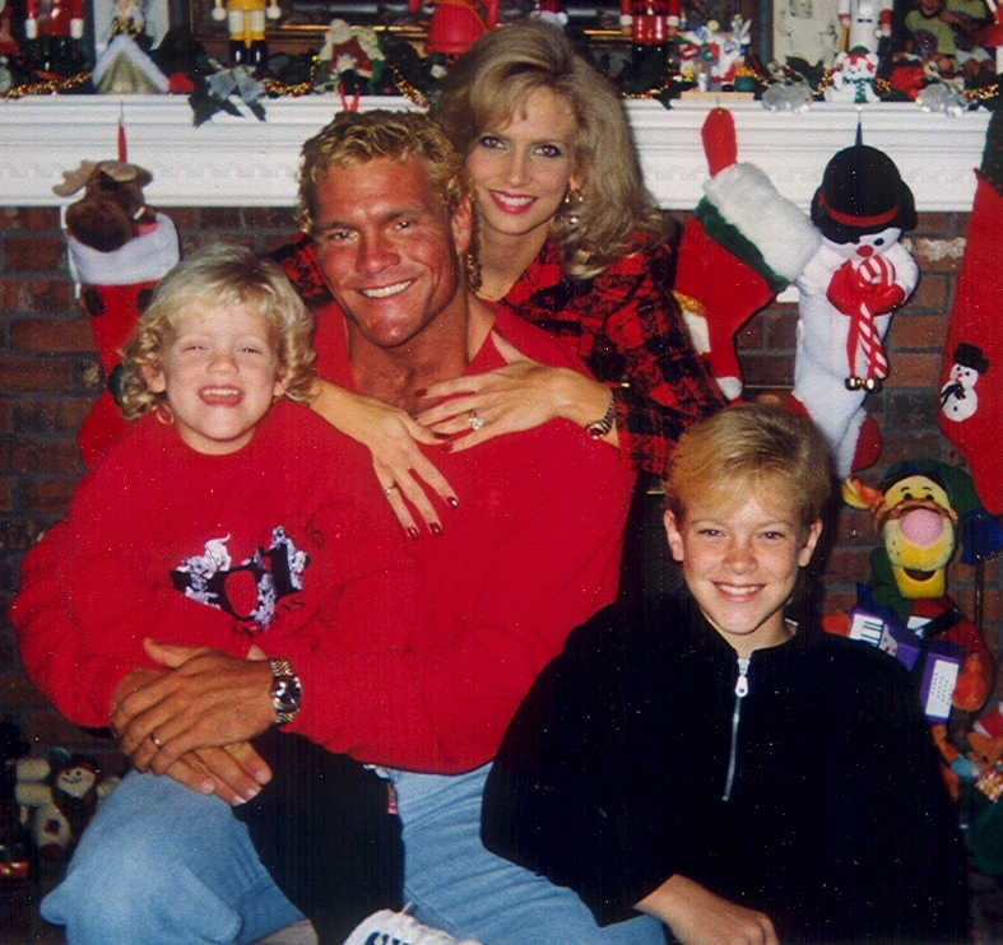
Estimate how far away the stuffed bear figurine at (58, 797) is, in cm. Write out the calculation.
Edges: (61, 748), (61, 858)
Physical size ≈ 23.8 cm
Size in pixels = 858 - 748 = 110 px
Focal length ≈ 1220 px
Distance = focal length · physical size / size in pixels = 1220 · 23.8 / 110 = 264.0 cm
